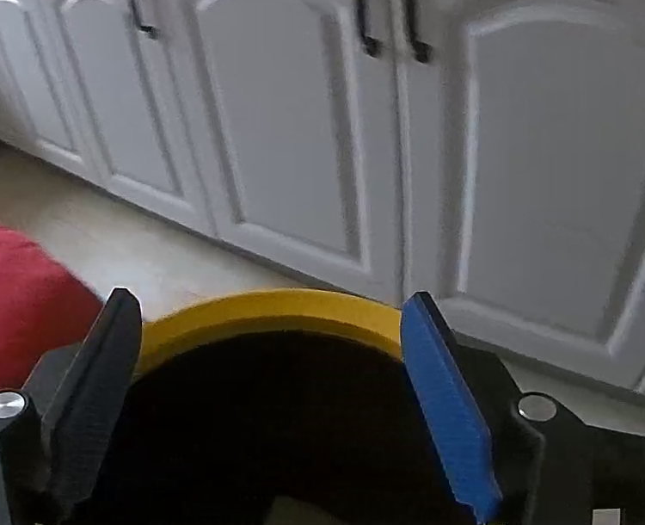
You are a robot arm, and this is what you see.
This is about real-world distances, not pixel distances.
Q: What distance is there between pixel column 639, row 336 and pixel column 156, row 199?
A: The distance is about 95.1 centimeters.
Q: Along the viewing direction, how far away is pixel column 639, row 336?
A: Close to 61.2 centimeters.
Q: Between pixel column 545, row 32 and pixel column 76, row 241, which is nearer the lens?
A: Pixel column 545, row 32.
